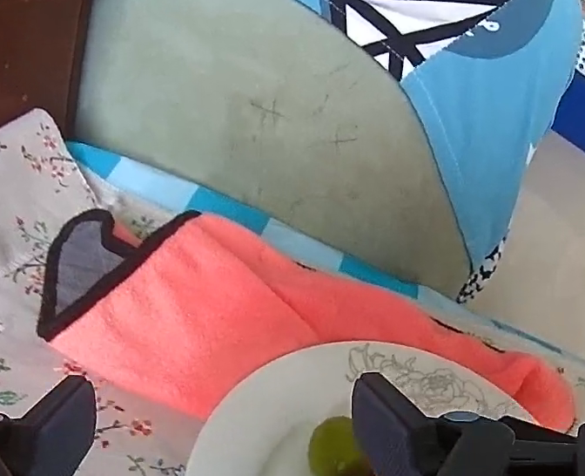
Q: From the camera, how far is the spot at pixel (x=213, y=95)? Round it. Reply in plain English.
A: Looks like 43 centimetres.
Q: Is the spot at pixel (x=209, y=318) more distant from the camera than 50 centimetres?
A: No.
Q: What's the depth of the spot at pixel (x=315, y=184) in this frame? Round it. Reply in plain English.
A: Its depth is about 44 centimetres.
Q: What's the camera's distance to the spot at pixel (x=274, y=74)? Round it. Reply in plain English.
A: Roughly 41 centimetres from the viewpoint.
